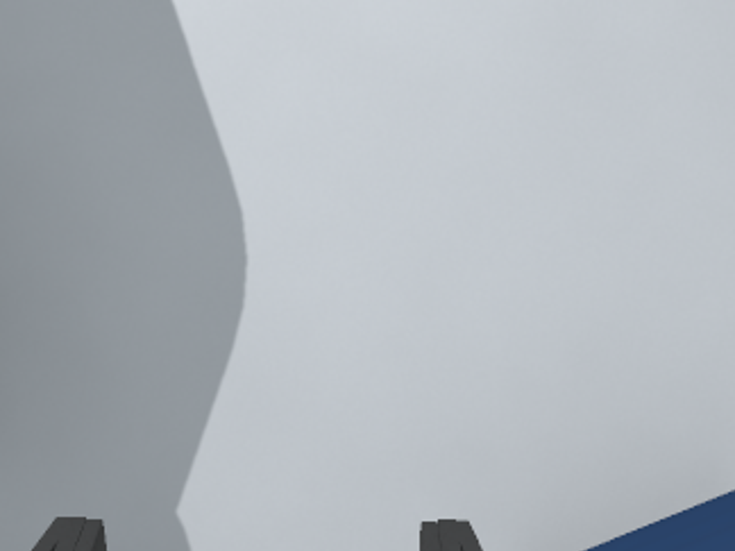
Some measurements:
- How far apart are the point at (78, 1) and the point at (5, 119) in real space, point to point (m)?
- approximately 0.022 m
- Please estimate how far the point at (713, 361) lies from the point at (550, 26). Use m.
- approximately 0.062 m
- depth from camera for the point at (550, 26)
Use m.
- approximately 0.154 m
